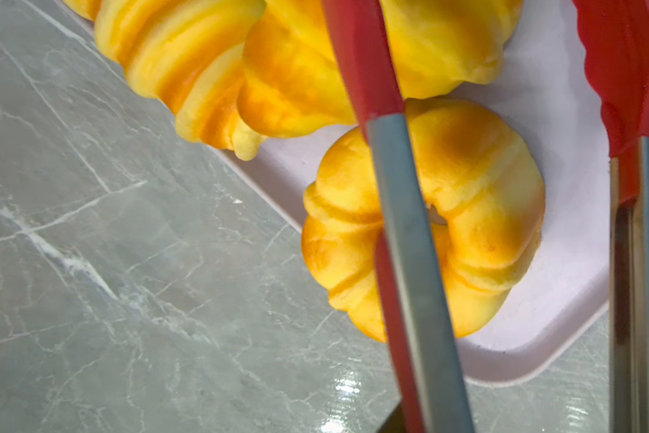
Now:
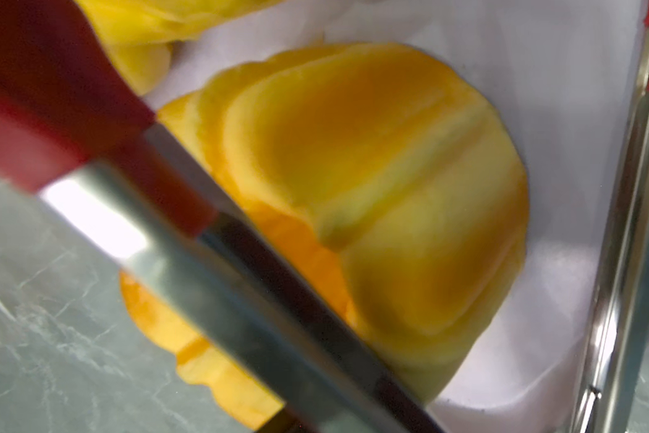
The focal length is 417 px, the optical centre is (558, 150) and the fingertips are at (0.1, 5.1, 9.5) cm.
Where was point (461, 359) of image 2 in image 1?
[505, 295]
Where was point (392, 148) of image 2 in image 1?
[484, 162]
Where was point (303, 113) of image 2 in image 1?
[443, 137]
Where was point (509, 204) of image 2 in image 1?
[537, 201]
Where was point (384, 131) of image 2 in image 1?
[480, 151]
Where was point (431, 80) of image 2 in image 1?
[495, 125]
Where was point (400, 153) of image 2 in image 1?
[488, 165]
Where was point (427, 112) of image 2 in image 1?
[496, 143]
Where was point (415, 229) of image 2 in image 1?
[497, 207]
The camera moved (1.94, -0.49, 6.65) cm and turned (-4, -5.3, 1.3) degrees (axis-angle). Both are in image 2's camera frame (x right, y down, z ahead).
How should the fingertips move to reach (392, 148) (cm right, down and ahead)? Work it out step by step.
Match in image 1: (484, 162)
Lens distortion: small
With the camera's turn undone = (484, 162) rotated by (4, 5.3, -1.3) degrees = (523, 134)
Disparity in x = 523 − 392 = 131 px
Pixels from centre = 523 − 558 = -35 px
Depth = (focal length × move right − pixels from centre × move ahead) ÷ disparity = (417 × 1.94 − (-35) × 6.65) ÷ 131 = (808.98 − (-232.75)) ÷ 131 = 1041.73 ÷ 131 = 8.0 cm
Right of the camera = (x − centre x) × depth ÷ focal length = (392 − 558) × 8.0 ÷ 417 = -3.2 cm
Down from the camera = (y − centre y) × depth ÷ focal length = (148 − 150) × 8.0 ÷ 417 = 0.0 cm
Offset = (right, down, depth) − fingertips = (-3.2, 0.0, 8.0) − (0.1, 5.1, 9.5) = (-3.3, -5.1, -1.5) cm
Would the fingertips close on that exact spot? no
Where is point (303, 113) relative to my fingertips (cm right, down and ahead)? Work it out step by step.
Match in image 1: (443, 137)
Lens distortion: small
With the camera's turn undone = (443, 137) rotated by (4, 5.3, -1.3) degrees = (483, 110)
Disparity in x = 483 − 303 = 180 px
Pixels from centre = 483 − 558 = -75 px
Depth = (focal length × move right − pixels from centre × move ahead) ÷ disparity = (417 × 1.94 − (-75) × 6.65) ÷ 180 = (808.98 − (-498.75)) ÷ 180 = 1307.73 ÷ 180 = 7.3 cm
Right of the camera = (x − centre x) × depth ÷ focal length = (303 − 558) × 7.3 ÷ 417 = -4.5 cm
Down from the camera = (y − centre y) × depth ÷ focal length = (113 − 150) × 7.3 ÷ 417 = -0.6 cm
Offset = (right, down, depth) − fingertips = (-4.5, -0.6, 7.3) − (0.1, 5.1, 9.5) = (-4.6, -5.7, -2.2) cm
Would the fingertips close on that exact spot? no
